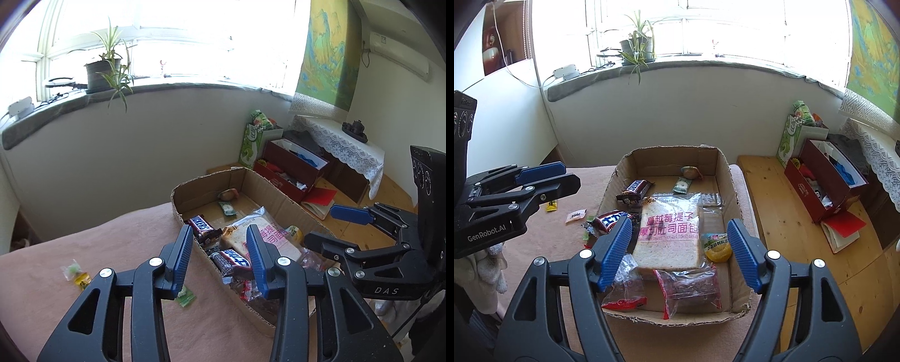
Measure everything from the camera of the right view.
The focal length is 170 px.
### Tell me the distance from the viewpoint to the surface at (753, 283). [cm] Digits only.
6.4

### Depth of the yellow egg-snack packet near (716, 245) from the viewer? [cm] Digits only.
20.1

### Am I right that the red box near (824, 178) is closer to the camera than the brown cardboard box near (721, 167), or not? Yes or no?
No

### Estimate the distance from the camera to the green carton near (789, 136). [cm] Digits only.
64.6

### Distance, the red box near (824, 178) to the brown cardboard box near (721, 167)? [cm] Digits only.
52.5

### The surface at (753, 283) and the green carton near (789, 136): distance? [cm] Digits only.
78.4

